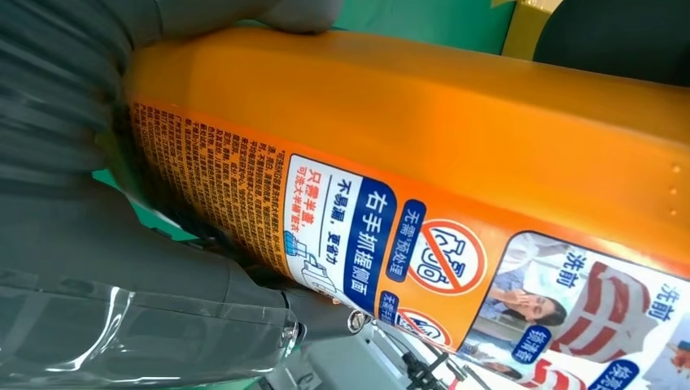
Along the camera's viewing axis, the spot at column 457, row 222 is 6.9 centimetres out.
